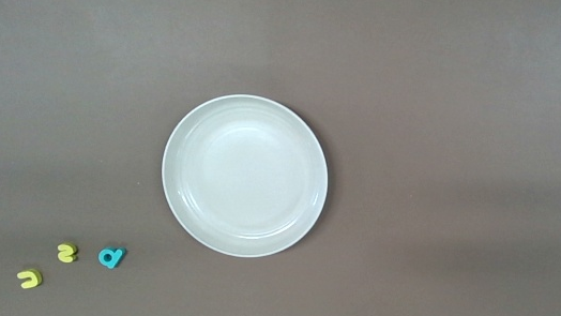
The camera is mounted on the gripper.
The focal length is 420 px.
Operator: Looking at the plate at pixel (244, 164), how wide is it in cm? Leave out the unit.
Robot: 19.8
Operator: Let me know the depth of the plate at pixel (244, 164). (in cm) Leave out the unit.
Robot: 51.1
